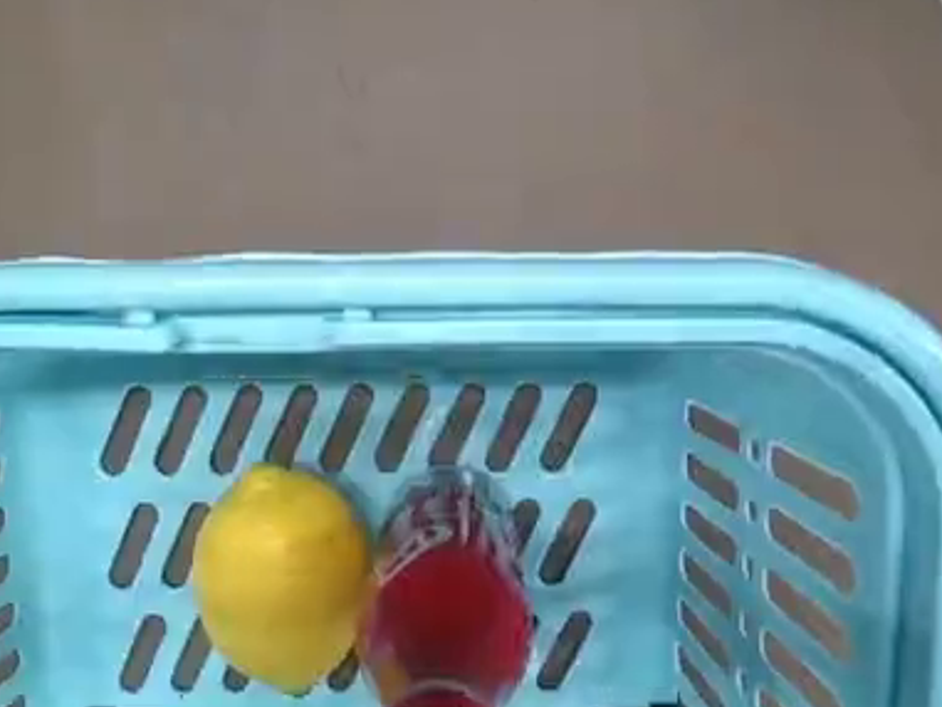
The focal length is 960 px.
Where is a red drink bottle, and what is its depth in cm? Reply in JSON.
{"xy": [446, 626], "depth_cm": 24.9}
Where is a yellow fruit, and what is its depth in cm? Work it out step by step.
Pixel: (285, 574)
Edge pixels: (254, 678), (308, 472)
Apparent span = sqrt((308 - 254)^2 + (678 - 472)^2) = 213 px
Actual span ≈ 7.7 cm
Depth = focal length * actual span / apparent span = 960 * 7.7 / 213 = 34.7 cm
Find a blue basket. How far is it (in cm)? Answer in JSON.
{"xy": [935, 446], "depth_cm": 19.7}
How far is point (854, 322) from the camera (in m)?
0.19
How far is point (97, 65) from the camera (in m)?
0.35
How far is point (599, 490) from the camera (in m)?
0.38
